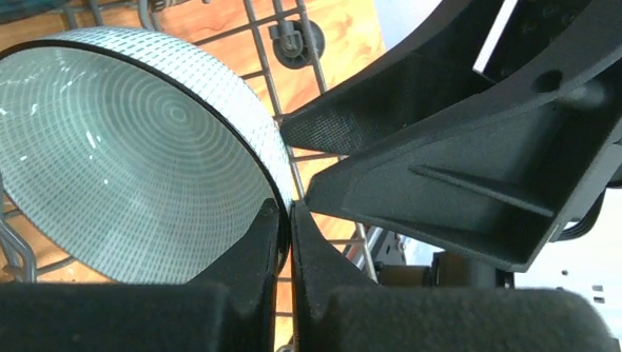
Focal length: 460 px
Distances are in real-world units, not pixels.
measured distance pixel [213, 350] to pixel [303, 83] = 414mm.
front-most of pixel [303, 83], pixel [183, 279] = Pixel [183, 279].
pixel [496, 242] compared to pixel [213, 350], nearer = Pixel [213, 350].
